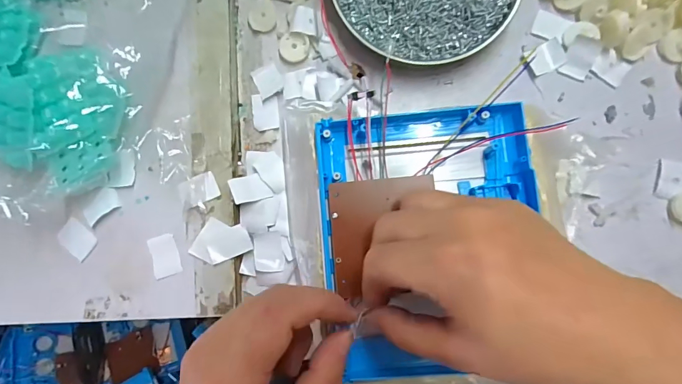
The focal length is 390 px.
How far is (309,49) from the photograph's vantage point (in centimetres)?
29.9

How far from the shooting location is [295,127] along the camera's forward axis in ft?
0.874

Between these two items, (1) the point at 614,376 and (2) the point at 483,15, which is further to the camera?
(2) the point at 483,15

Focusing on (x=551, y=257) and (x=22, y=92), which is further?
(x=22, y=92)

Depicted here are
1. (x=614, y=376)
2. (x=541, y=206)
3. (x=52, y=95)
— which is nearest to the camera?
(x=614, y=376)

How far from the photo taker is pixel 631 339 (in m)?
0.153

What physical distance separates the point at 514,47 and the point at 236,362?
0.933 feet

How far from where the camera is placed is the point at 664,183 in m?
0.279

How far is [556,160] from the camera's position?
274mm

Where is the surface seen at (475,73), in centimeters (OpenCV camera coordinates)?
(10.0, -8.8, 29.4)

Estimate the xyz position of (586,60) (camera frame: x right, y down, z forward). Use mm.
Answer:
(179, -96, 289)

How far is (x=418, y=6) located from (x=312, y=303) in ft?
0.758

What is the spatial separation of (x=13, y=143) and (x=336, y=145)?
0.225 meters

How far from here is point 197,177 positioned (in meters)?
0.278

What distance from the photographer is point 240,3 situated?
0.309 meters

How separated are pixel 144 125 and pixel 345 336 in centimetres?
20.8

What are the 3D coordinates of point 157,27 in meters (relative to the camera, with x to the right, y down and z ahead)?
(-0.142, -0.127, 0.297)

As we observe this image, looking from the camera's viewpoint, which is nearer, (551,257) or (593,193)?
(551,257)

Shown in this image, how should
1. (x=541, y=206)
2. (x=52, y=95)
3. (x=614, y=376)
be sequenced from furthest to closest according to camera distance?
(x=52, y=95), (x=541, y=206), (x=614, y=376)

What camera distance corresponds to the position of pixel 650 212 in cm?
27.8

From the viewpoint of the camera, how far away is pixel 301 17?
291 mm

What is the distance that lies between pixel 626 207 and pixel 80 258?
0.394 metres

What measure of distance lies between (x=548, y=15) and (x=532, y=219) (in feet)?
0.635
